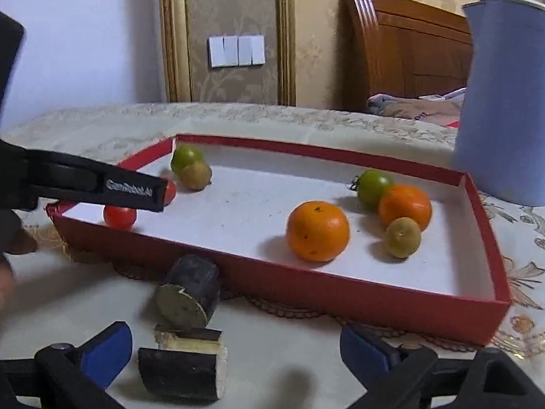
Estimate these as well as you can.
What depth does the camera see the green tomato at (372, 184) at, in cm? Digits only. 28.6
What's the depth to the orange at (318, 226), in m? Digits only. 0.225
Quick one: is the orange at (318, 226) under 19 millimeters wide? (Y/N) N
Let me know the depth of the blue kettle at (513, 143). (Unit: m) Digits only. 0.298
